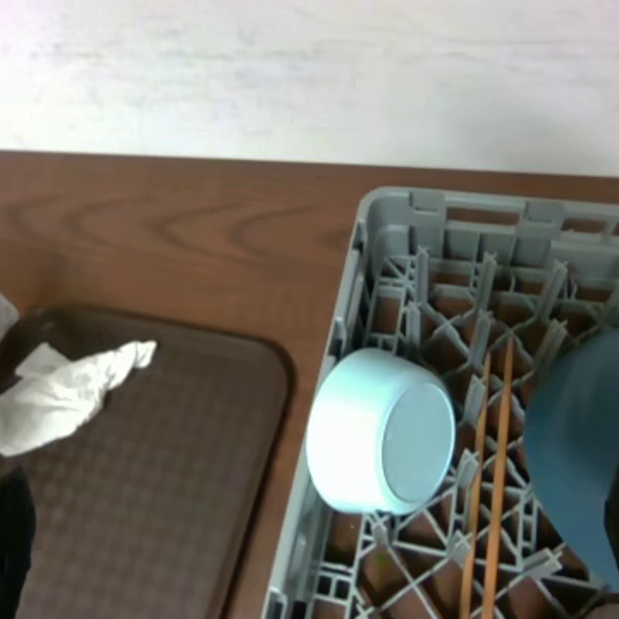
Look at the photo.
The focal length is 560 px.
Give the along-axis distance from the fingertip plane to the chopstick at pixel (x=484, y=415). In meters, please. 0.304m
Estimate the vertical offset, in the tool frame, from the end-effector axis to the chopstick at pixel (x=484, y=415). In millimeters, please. down by 197mm
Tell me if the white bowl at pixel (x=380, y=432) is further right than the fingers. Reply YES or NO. YES
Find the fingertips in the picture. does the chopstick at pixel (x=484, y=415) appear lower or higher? higher
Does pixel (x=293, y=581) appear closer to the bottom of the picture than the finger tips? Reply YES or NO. YES
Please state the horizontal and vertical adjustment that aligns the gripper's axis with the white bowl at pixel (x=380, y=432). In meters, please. right by 0.035m, then down by 0.147m
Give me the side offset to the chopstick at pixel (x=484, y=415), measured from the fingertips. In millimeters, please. right by 128mm
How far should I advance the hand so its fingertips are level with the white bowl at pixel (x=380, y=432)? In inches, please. 8.5in
